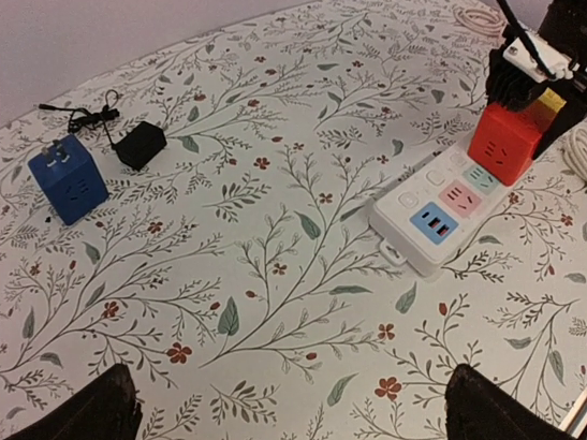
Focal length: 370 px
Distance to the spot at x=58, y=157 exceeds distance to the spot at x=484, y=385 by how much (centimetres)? 22.8 centimetres
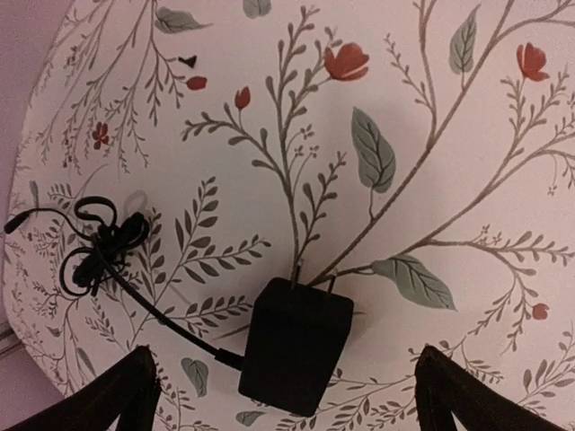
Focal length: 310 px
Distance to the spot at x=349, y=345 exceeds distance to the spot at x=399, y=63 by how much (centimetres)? 2.7 centimetres
